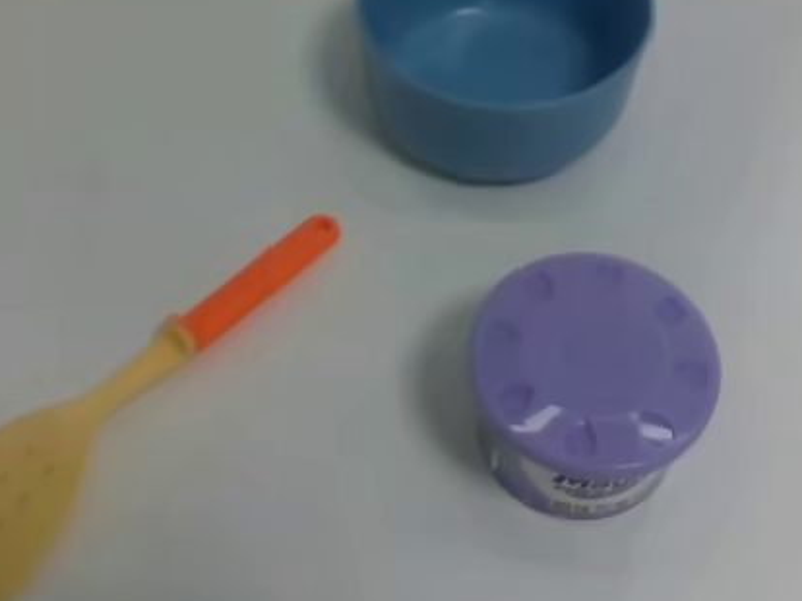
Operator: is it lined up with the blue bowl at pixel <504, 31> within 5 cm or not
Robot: no
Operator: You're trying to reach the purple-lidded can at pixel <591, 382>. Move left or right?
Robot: right
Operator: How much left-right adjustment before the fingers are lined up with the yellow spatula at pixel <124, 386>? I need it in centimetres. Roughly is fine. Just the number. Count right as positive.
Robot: -9
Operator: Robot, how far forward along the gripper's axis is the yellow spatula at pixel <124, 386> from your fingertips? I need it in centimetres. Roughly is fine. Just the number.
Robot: 25
